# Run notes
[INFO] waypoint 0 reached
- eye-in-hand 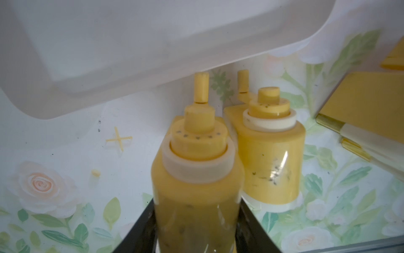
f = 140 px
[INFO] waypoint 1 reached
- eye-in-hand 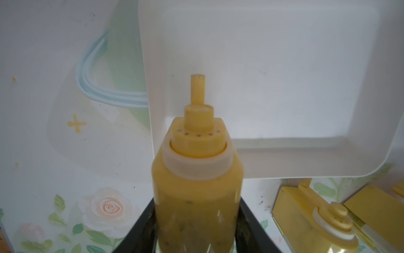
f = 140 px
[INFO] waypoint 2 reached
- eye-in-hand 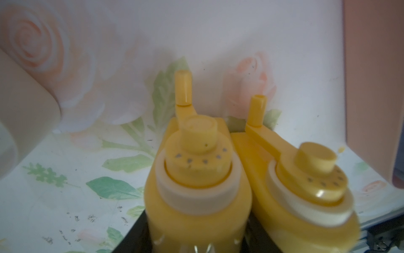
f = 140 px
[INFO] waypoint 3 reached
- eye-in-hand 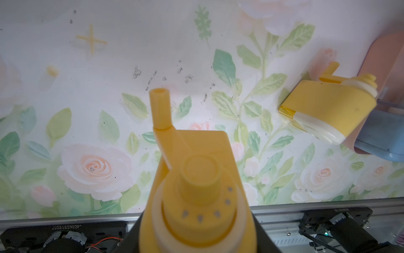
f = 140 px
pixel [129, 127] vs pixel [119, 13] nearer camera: Pixel [119, 13]
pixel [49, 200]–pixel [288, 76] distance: 44 cm
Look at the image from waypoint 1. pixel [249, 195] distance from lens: 22 cm
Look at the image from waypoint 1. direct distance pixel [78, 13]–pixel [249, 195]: 31 cm
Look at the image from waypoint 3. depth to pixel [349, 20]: 21 cm
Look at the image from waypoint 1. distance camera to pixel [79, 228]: 24 cm
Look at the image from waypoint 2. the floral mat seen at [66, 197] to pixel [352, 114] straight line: 29 cm
